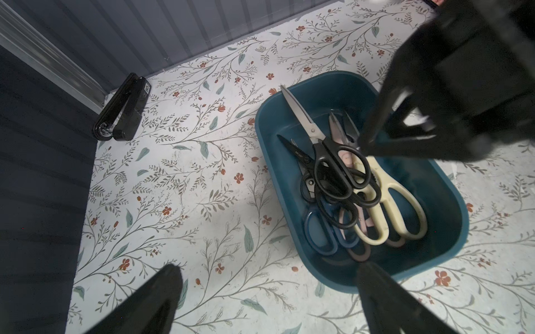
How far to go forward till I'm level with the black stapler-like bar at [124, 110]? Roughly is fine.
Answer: 0.33 m.
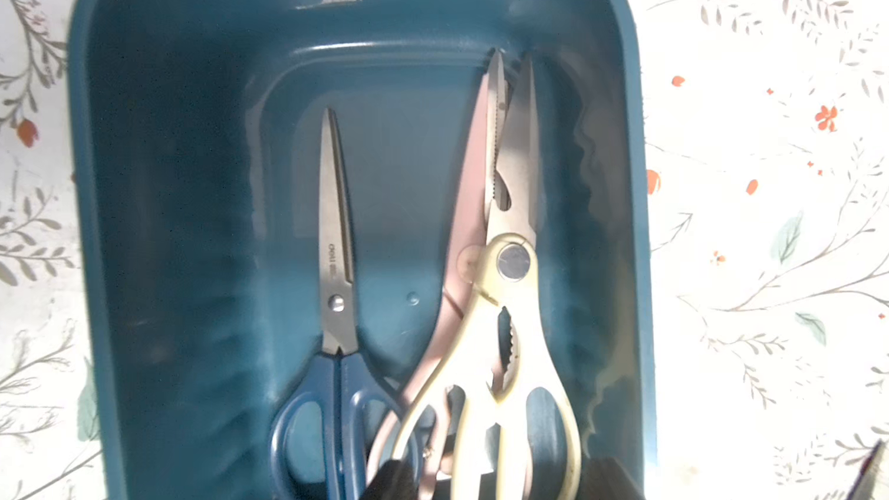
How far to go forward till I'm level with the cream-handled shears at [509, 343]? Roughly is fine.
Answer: 0.08 m.
